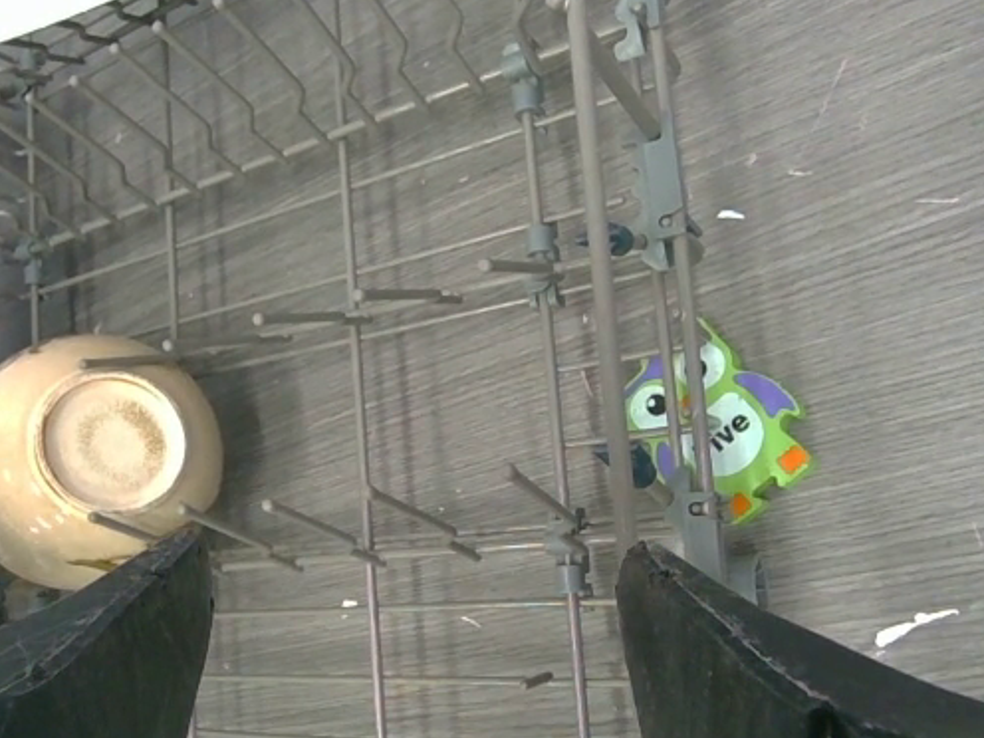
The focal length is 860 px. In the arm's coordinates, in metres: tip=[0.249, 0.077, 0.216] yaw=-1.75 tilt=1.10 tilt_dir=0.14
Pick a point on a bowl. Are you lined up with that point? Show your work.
Bowl: pixel (80, 441)
Where the gripper would land if lowered vertically: (704, 564)
Gap right in the image ≈ -0.209 m
Gap up in the image ≈ 0.048 m
Image right, in the arm's axes = (cos(yaw), sin(yaw)) = (cos(-1.75), sin(-1.75)) = (-0.178, -0.984)
Image up, in the arm's axes = (-sin(yaw), cos(yaw)) = (0.984, -0.178)
Move = gap right × image right + gap up × image up = -0.209 × (-0.178, -0.984) + 0.048 × (0.984, -0.178) = (0.084, 0.197) m
Goal = tip + move = (0.249, 0.077) + (0.084, 0.197) = (0.333, 0.274) m
Distance to move = √(0.084² + 0.197²) = 0.214 m
Lined up (within 0.02 m)? 0.214 ≥ 0.02, so no
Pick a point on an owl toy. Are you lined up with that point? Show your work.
Owl toy: pixel (758, 457)
Where the gripper would land if lowered vertically: (704, 564)
Gap right in the image ≈ 0.025 m
Gap up in the image ≈ 0.036 m
Image right, in the arm's axes = (cos(yaw), sin(yaw)) = (cos(-1.75), sin(-1.75)) = (-0.178, -0.984)
Image up, in the arm's axes = (-sin(yaw), cos(yaw)) = (0.984, -0.178)
Move = gap right × image right + gap up × image up = 0.025 × (-0.178, -0.984) + 0.036 × (0.984, -0.178) = (0.031, -0.031) m
Goal = tip + move = (0.249, 0.077) + (0.031, -0.031) = (0.280, 0.046) m
Distance to move = √(0.031² + (-0.031)²) = 0.044 m
Lined up (within 0.02 m)? 0.044 ≥ 0.02, so no
